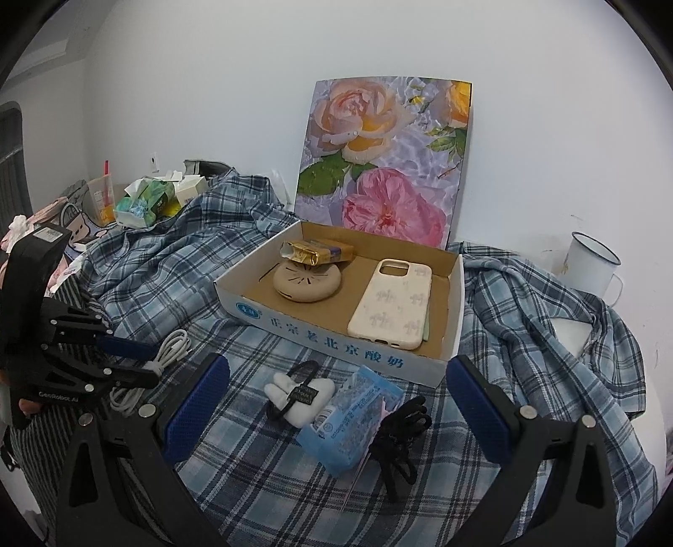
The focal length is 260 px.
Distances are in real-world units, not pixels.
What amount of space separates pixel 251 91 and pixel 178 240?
42.2cm

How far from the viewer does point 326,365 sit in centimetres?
22.2

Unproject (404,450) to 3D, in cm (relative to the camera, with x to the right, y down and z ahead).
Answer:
(4.2, 10.3, 13.0)

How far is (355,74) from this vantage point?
38.8 cm

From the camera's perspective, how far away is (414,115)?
341 mm

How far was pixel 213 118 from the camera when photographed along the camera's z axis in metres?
0.589

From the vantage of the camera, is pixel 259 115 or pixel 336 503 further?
pixel 259 115

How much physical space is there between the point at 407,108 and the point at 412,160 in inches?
3.66

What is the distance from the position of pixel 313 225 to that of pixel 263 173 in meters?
0.338

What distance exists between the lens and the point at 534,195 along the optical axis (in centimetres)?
35.2

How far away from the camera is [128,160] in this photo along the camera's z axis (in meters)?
0.936

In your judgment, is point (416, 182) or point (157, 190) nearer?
point (416, 182)

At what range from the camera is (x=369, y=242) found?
35.5 cm

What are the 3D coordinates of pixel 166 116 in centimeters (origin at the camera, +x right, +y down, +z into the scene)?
(-64.1, -62.2, 66.8)

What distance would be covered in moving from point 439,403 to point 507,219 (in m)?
0.391

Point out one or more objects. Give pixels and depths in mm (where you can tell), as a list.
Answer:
- cable (173, 342)
- phone case (390, 302): 268 mm
- gold packet (315, 252): 289 mm
- blue packet (348, 424): 148 mm
- cardboard box (336, 349): 217 mm
- white enamel mug (589, 265)

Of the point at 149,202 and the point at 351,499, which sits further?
the point at 149,202

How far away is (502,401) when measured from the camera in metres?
0.066
